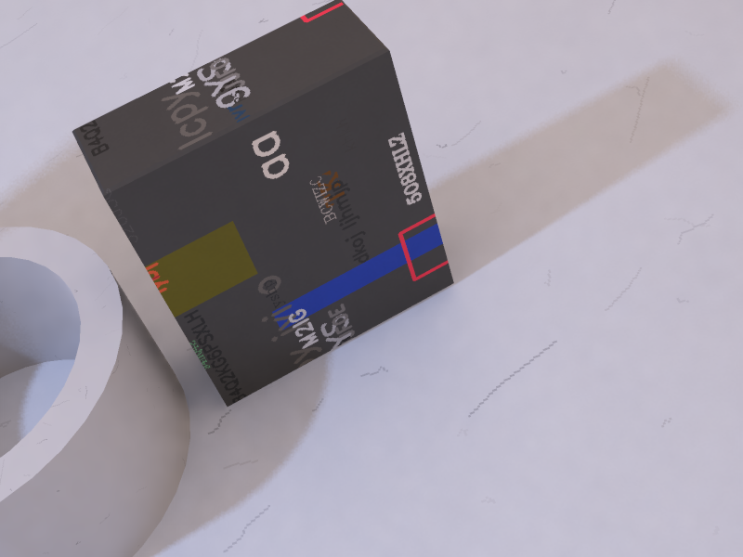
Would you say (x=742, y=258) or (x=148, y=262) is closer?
(x=148, y=262)

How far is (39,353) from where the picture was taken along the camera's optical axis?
0.336m

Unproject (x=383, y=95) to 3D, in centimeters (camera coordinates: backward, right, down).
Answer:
(-26.5, 0.3, -4.4)

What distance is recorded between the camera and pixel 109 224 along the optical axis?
375 mm

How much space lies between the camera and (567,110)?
14.09 inches

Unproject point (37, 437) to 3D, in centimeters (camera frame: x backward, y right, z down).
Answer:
(-25.7, -7.8, 3.7)

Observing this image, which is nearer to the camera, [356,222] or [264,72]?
[264,72]

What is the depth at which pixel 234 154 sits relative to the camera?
25.7 cm

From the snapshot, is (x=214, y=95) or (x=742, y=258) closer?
(x=214, y=95)

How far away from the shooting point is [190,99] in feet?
0.861

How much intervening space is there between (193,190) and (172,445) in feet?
0.247

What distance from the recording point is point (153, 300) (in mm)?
346

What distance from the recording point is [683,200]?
0.322 m

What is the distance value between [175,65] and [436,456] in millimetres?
212

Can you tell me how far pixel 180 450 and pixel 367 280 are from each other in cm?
6.9

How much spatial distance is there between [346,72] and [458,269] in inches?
3.45

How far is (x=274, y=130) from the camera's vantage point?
0.258m

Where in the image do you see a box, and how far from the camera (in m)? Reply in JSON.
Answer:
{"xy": [275, 198], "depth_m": 0.271}
